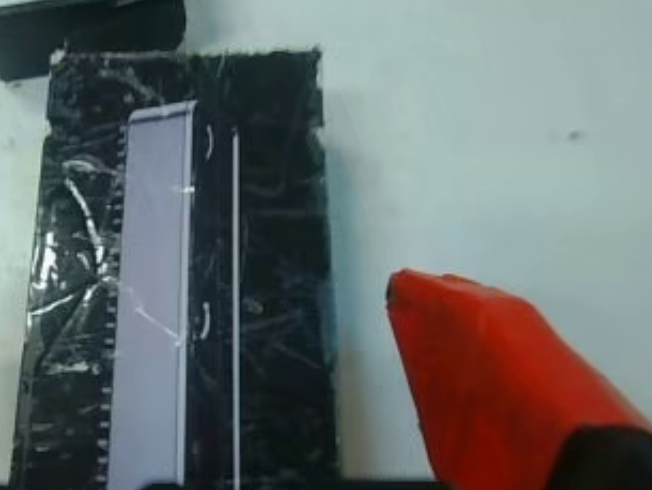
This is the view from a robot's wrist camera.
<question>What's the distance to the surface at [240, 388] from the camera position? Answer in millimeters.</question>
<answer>~108mm</answer>
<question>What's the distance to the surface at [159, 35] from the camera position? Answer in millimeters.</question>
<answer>~156mm</answer>
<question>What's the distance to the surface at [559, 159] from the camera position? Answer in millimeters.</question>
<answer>~167mm</answer>
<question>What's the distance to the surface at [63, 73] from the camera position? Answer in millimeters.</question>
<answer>~131mm</answer>
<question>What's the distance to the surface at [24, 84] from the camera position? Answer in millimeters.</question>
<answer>~155mm</answer>
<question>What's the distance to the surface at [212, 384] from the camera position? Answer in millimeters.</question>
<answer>~107mm</answer>
